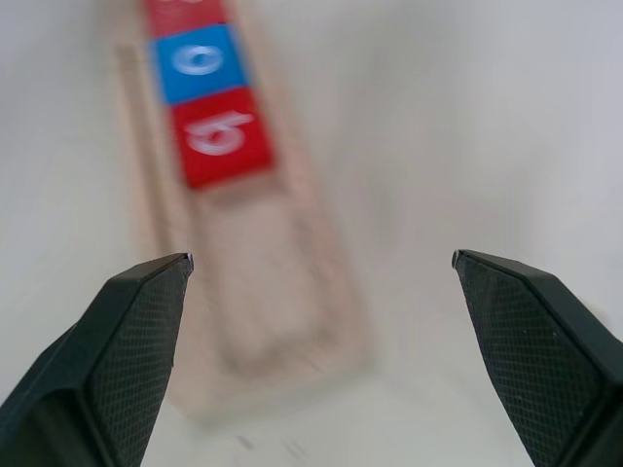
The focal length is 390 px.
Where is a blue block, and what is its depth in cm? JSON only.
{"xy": [198, 60], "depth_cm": 14.9}
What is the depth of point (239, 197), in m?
0.140
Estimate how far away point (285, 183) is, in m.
0.142
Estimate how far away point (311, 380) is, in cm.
12.3
